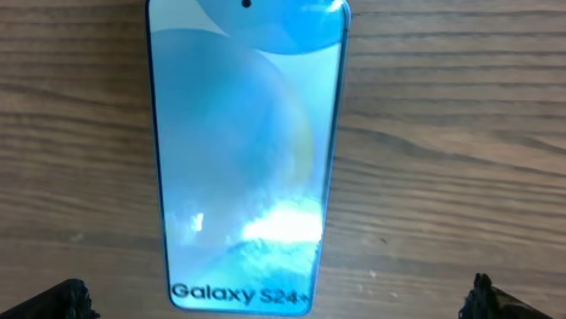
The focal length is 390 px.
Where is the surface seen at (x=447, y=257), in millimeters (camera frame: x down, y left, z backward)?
(51, -85, -201)

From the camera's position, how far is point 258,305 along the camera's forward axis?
203 mm

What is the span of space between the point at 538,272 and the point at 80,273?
0.799ft

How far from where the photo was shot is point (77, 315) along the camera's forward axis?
0.089 meters

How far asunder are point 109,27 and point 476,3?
14.3 centimetres

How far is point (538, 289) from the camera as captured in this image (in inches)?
8.28

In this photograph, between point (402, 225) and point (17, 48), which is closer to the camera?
point (17, 48)

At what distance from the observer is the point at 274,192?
17.5cm

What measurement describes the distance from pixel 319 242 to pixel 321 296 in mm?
44

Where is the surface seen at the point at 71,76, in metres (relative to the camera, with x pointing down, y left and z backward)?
(-0.034, 0.088, -0.162)

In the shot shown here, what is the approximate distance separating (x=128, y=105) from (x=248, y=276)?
0.322 ft

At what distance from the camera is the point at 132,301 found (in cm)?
21.5

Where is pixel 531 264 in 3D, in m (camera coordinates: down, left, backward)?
(0.055, -0.130, -0.203)

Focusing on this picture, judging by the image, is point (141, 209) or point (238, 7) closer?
point (238, 7)

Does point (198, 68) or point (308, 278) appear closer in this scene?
point (198, 68)

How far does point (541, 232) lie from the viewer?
7.65 inches

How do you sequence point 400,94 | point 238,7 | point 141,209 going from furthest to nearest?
point 141,209, point 400,94, point 238,7

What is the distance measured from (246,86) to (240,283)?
0.101m

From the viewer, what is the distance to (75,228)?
0.195 meters

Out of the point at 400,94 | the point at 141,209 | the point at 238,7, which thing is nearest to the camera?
the point at 238,7

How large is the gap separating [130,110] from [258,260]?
0.298 feet

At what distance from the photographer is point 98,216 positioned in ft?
0.628

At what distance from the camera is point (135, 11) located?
152 mm
